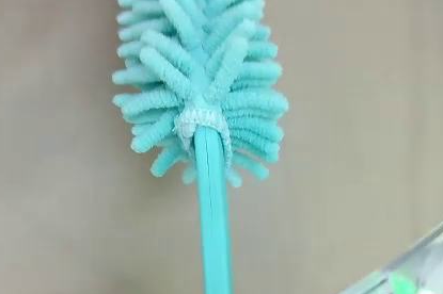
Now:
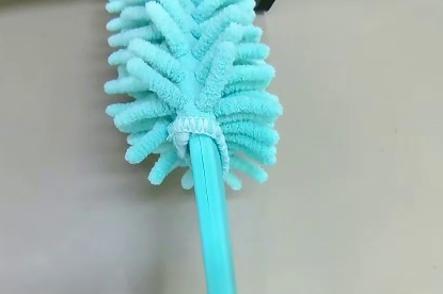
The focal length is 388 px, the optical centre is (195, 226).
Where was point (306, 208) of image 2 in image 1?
[294, 59]
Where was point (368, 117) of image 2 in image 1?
out of view
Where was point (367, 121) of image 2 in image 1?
out of view
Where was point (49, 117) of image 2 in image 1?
[116, 49]
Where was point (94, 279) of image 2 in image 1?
hidden
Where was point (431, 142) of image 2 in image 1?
out of view
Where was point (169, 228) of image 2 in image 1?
hidden
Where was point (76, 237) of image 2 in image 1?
hidden
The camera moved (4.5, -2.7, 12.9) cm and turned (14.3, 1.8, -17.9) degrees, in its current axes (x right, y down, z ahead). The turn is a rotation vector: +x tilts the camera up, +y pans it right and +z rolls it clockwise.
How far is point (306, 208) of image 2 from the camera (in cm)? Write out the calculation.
Same point in image 1: (294, 59)
Lens distortion: too large to triangulate
Depth by eye: about 24.8 cm
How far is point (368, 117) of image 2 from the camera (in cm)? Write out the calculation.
Same point in image 1: out of view, so can't triangulate
Depth by eye: about 27.1 cm
